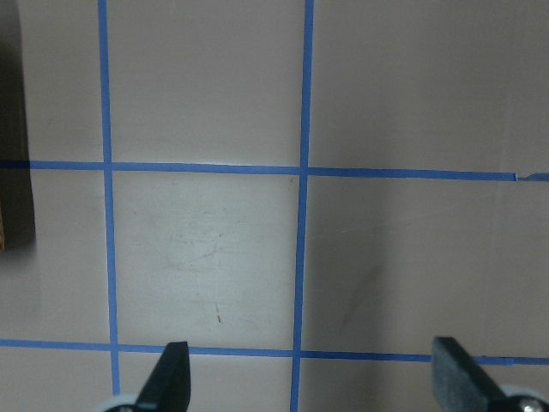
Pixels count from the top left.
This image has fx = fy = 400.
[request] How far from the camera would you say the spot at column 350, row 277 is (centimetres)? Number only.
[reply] 49.8
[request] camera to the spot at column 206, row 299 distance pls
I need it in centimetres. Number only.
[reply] 50.7
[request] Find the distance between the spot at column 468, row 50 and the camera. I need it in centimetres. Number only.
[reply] 45.4
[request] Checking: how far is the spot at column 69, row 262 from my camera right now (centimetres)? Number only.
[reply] 50.3
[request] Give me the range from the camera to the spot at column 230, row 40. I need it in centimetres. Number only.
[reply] 45.8
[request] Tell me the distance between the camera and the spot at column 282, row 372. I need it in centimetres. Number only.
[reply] 52.0
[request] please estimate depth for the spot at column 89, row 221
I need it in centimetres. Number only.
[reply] 49.4
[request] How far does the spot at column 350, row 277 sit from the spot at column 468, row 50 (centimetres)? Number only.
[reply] 30.1
